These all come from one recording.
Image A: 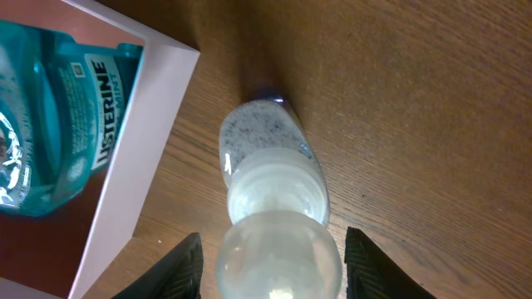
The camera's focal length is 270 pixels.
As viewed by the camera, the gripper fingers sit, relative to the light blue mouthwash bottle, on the right.
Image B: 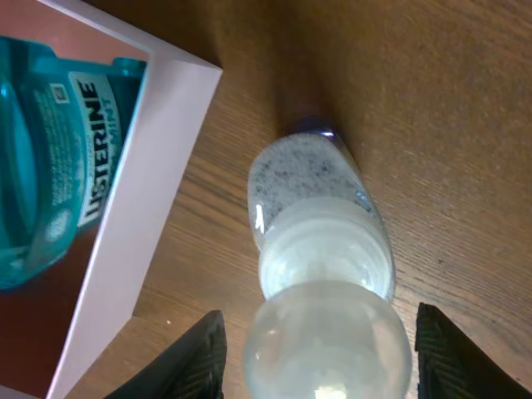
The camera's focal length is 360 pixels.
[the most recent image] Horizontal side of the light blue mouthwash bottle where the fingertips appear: right
